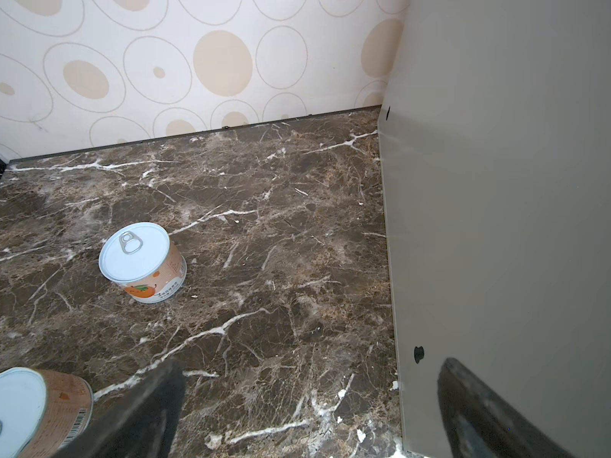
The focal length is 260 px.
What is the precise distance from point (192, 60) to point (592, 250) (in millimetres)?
556

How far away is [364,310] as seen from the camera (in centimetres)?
33.8

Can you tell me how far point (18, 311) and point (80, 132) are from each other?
1.041 ft

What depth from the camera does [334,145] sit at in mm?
513

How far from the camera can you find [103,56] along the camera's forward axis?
1.361 feet

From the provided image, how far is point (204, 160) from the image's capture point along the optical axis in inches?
18.73

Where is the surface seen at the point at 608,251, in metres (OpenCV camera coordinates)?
(0.127, 0.009, 0.105)

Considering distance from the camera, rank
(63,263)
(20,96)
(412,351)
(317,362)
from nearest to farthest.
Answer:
(412,351) < (317,362) < (63,263) < (20,96)

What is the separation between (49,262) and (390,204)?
495 mm

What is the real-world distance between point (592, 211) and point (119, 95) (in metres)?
0.615

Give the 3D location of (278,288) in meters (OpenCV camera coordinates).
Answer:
(-0.036, 0.076, 0.349)

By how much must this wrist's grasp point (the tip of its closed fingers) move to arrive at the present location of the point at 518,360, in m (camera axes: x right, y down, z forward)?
(0.120, 0.019, 0.049)

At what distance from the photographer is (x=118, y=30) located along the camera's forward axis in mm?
398

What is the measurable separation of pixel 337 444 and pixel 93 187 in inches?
19.66

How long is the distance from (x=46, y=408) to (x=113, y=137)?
0.451m

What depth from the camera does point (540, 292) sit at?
0.134 meters

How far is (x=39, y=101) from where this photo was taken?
0.433 meters

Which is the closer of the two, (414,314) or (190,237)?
(414,314)

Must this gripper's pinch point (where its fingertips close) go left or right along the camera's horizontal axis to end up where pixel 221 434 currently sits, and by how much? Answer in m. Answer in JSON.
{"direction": "left", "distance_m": 0.087}

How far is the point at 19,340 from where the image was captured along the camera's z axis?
0.305 meters

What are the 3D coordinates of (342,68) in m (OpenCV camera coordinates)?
(0.080, -0.322, 0.548)

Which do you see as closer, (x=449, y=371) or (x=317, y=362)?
(x=449, y=371)

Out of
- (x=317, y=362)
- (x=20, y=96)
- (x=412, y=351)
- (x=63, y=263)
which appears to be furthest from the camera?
(x=20, y=96)

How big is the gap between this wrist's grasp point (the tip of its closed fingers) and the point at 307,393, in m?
0.226

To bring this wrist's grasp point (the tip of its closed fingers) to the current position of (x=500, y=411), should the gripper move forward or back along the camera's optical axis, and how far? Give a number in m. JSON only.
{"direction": "back", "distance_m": 0.027}

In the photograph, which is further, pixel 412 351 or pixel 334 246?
pixel 334 246

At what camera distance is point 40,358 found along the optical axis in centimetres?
29.6
